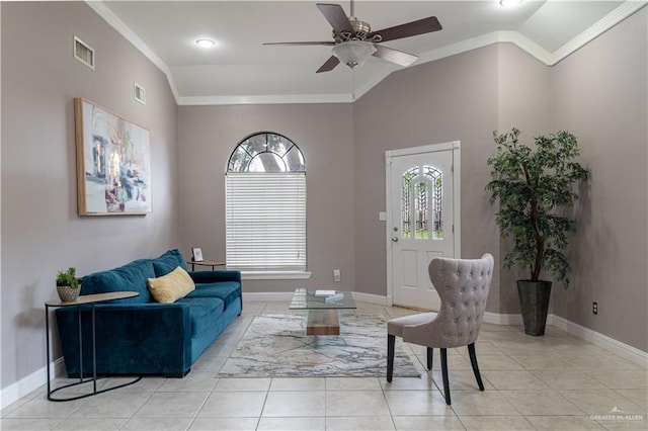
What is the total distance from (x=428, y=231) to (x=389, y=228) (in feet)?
1.91

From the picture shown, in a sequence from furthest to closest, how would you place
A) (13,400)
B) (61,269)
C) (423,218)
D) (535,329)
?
(423,218) → (535,329) → (61,269) → (13,400)

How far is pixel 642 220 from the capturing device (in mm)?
3432

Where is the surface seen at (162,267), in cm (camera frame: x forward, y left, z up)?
(441, 169, -55)

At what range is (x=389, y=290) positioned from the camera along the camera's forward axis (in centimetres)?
573

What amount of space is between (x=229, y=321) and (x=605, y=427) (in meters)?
3.41

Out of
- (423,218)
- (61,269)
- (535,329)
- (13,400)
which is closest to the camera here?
(13,400)

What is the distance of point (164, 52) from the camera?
5117 millimetres

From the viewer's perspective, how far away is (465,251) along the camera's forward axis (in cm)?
493

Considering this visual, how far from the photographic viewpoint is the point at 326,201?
20.4 feet

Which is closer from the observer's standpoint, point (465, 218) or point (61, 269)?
point (61, 269)

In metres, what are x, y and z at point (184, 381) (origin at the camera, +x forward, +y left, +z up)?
(3.19, 1.06, -1.26)

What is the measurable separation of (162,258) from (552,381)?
3.93m

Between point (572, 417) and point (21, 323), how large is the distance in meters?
3.65

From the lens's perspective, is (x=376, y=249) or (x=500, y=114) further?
(x=376, y=249)

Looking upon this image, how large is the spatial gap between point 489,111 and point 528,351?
8.43 ft

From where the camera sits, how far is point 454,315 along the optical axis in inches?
110

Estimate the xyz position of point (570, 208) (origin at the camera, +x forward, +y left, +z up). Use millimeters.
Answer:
(4426, -2591, 69)

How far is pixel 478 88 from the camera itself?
190 inches

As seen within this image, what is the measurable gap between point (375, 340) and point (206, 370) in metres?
1.66

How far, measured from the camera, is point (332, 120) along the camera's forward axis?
20.3 feet

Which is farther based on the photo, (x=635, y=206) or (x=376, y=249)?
(x=376, y=249)

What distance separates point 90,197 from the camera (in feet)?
12.1
